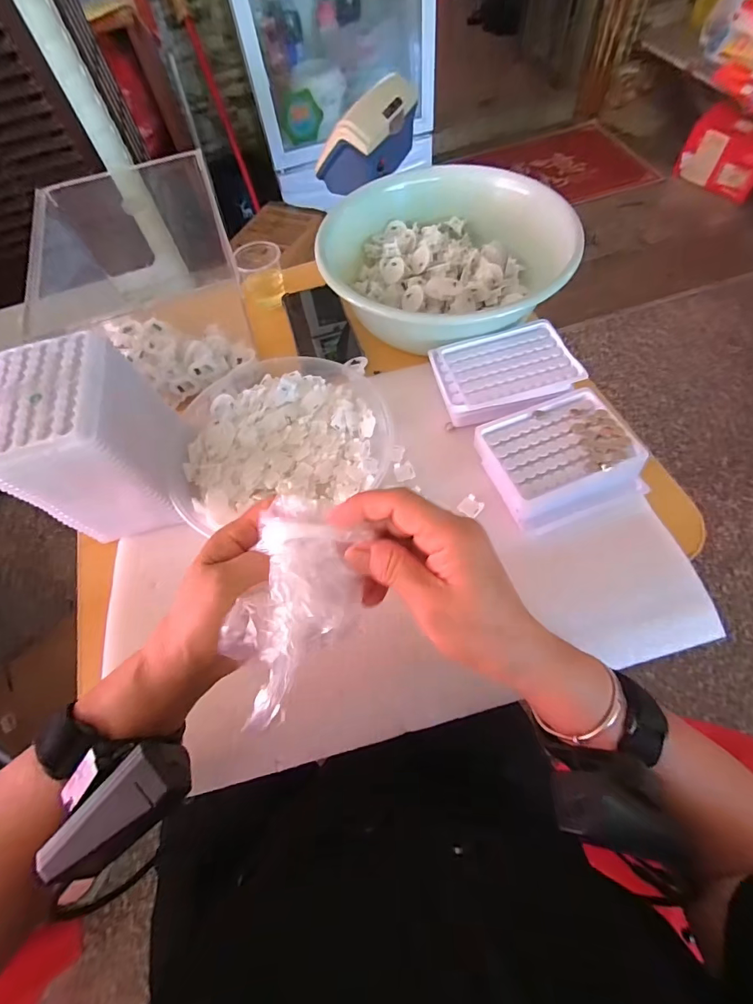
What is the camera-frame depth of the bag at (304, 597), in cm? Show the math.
Edges: (322, 508), (246, 726)
Real size across the view ≈ 12.9 cm
Size in pixels = √((322 - 246)² + (726 - 508)²) = 231 px
Focal length ≈ 420 px
Depth = focal length · real size / size in pixels = 420 · 12.9 / 231 = 23.5 cm
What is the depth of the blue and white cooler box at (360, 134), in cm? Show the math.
Edges: (414, 86), (320, 181)
Real size across the view ≈ 28.3 cm
Size in pixels = √((414 - 320)² + (181 - 86)²) = 134 px
Depth = focal length · real size / size in pixels = 420 · 28.3 / 134 = 88.7 cm
